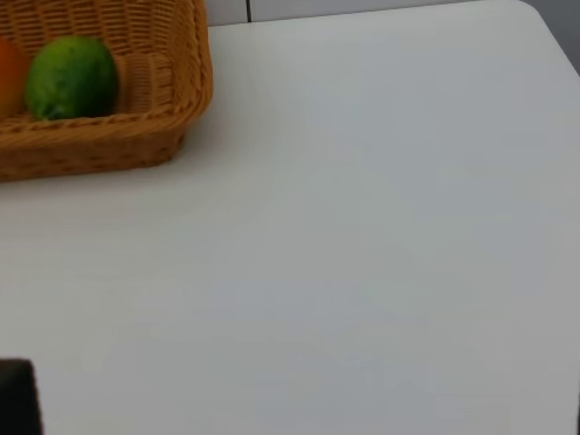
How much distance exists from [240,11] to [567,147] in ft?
1.014

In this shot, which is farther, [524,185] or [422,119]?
[422,119]

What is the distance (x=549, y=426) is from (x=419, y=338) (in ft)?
0.266

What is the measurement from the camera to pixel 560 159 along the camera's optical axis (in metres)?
0.514

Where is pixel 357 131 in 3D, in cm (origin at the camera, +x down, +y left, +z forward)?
(-6.6, -5.2, 54.2)

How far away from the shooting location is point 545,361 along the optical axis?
401 mm

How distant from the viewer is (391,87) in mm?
580

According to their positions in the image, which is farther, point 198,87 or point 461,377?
point 198,87

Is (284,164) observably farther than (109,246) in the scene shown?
Yes

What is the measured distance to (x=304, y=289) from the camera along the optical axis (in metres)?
0.439

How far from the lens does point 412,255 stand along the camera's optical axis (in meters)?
0.456

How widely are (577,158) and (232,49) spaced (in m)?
0.300

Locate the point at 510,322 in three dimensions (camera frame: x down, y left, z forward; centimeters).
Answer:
(6.2, -13.0, 41.9)

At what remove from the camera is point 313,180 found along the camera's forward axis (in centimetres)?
50.6

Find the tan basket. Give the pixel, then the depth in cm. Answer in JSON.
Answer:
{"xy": [63, 145], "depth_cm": 46.5}

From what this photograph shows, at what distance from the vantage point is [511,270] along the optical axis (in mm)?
445

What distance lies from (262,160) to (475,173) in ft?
0.506

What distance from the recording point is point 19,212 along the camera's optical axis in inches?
19.39
